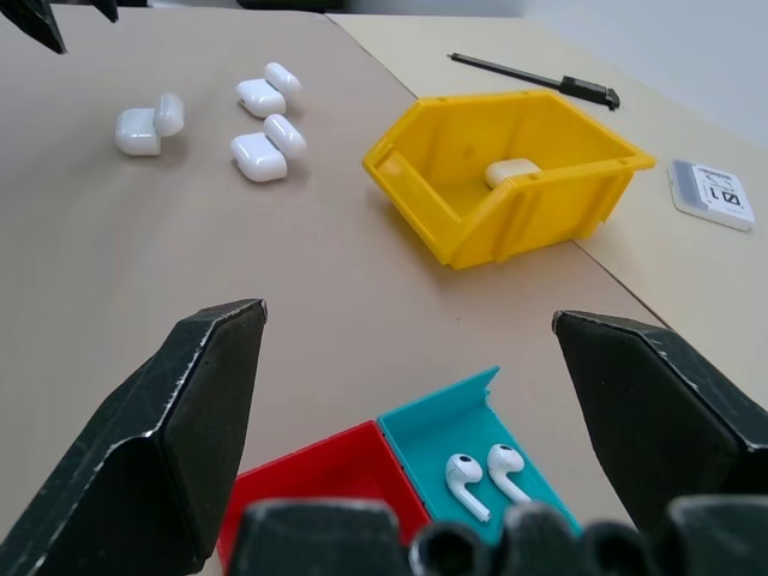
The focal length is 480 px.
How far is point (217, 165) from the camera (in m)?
0.361
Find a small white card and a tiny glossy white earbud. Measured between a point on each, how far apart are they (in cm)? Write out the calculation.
Small white card: pixel (721, 191), depth ~ 44.5 cm
Tiny glossy white earbud: pixel (142, 126), depth ~ 34.6 cm
Offset in the image plane ~ 50.1 cm
Depth offset = 44.5 - 34.6 = 9.9 cm
Total distance = sqrt(offset in the image plane**2 + depth offset**2) = sqrt(50.1**2 + 9.9**2) = 51.1 cm
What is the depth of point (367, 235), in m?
0.330
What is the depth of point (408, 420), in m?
0.214
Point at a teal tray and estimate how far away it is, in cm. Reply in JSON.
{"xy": [451, 420], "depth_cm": 23.3}
